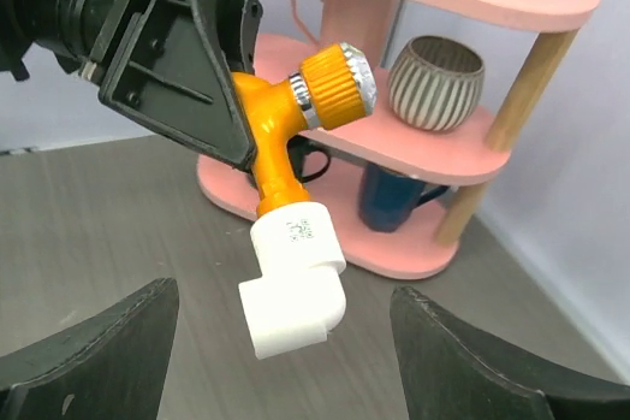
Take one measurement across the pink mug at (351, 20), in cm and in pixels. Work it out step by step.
Physical size ≈ 11.9 cm
Edges: (291, 2), (389, 32)
Size in the image = √((389 - 291)² + (32 - 2)²) = 102 px
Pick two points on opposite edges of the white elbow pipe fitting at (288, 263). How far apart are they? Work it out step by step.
Physical size ≈ 5.9 cm
Edges: (274, 211), (310, 343)
Size in the image = √((310 - 274)² + (343 - 211)²) = 137 px
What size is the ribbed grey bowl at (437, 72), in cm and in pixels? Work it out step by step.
Physical size ≈ 9.8 cm
Edges: (391, 69), (479, 98)
Size in the image = √((479 - 391)² + (98 - 69)²) = 93 px
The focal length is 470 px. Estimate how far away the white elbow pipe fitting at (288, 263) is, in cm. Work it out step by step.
Distance from the camera = focal length × physical size / size in the image = 470 × 5.9 / 137 = 20.2 cm
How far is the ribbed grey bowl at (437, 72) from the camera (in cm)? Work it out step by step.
Distance from the camera = focal length × physical size / size in the image = 470 × 9.8 / 93 = 49.5 cm
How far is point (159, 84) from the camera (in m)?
0.241
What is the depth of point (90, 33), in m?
0.271
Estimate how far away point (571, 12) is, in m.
0.374
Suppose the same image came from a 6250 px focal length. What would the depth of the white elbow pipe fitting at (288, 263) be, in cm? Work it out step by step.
Distance from the camera = focal length × physical size / size in the image = 6250 × 5.9 / 137 = 269.2 cm
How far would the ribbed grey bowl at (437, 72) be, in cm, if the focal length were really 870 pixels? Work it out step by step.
Distance from the camera = focal length × physical size / size in the image = 870 × 9.8 / 93 = 91.7 cm
